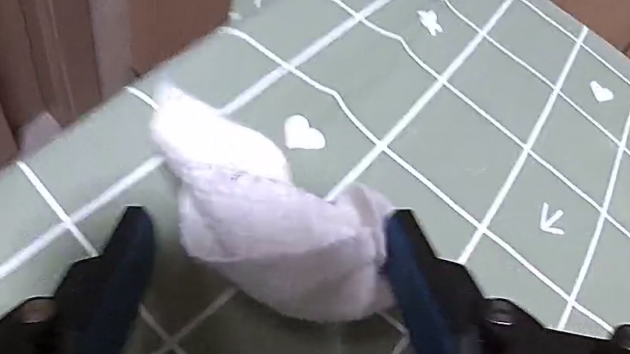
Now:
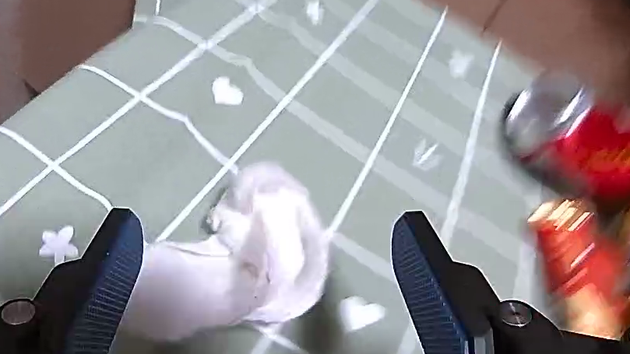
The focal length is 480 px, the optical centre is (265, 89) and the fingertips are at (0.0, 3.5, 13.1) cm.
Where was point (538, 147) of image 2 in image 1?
out of view
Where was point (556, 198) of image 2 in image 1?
out of view
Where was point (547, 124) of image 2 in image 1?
out of view
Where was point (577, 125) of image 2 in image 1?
out of view
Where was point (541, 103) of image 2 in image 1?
out of view
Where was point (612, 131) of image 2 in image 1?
out of view
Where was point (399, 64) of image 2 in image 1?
[530, 96]
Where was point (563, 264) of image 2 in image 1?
out of view
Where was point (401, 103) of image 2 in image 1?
[529, 145]
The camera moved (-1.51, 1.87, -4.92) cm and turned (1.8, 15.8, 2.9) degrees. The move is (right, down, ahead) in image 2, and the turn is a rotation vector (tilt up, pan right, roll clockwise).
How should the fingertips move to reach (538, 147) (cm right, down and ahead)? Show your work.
In image 1: out of view, so can't triangulate
Depth ≈ 22.7 cm
Right of the camera ≈ 14.7 cm
Down from the camera ≈ 3.1 cm
Offset = (right, down, depth) − fingertips = (14.7, 3.1, 22.7) − (0.0, 3.5, 13.1) = (14.7, -0.4, 9.6) cm
Between the fingers? no
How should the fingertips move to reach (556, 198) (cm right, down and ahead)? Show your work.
In image 1: out of view, so can't triangulate
Depth ≈ 23.4 cm
Right of the camera ≈ 16.7 cm
Down from the camera ≈ 6.2 cm
Offset = (right, down, depth) − fingertips = (16.7, 6.2, 23.4) − (0.0, 3.5, 13.1) = (16.7, 2.7, 10.3) cm
Between the fingers? no
